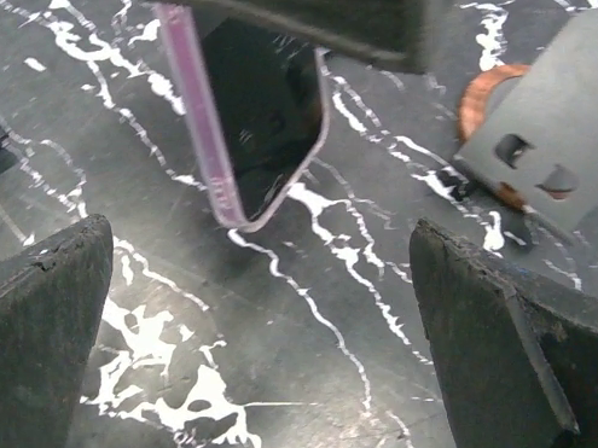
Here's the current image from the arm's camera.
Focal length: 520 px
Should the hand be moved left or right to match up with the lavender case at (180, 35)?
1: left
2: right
1
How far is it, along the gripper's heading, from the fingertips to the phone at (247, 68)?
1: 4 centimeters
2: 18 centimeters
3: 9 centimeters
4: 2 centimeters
1
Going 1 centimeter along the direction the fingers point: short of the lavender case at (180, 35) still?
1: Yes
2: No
1
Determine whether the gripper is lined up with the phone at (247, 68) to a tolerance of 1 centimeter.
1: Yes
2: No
2
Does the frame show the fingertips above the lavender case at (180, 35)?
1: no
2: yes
1
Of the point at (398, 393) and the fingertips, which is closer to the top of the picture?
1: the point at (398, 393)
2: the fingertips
2
